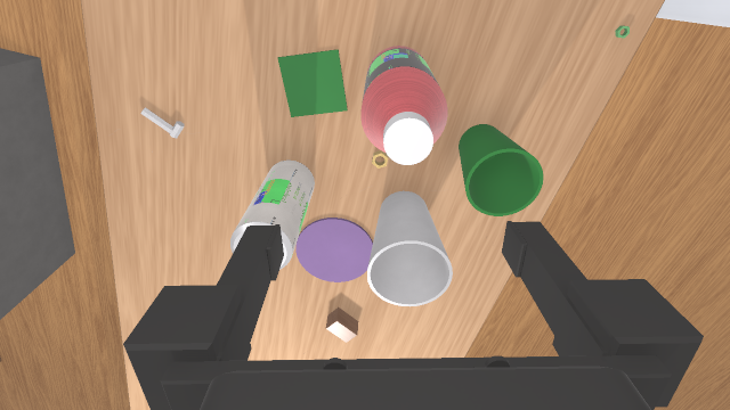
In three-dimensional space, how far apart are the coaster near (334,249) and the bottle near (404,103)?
10.8 inches.
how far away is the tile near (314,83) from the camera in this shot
15.1 inches.
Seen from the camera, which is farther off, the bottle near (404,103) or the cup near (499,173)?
The cup.
